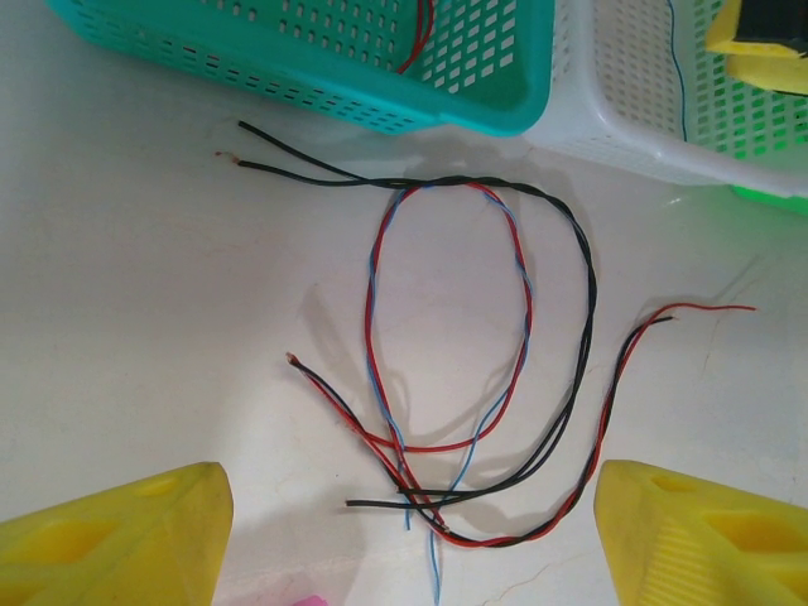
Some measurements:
If the hand sits mid-frame, which side of it, left or right, has less room to spare because of the white basket seen at <612, 114>?
right
If this image were split down the middle into two tiles, which tile would hold the part of the white basket seen at <612, 114>, left or right?
right
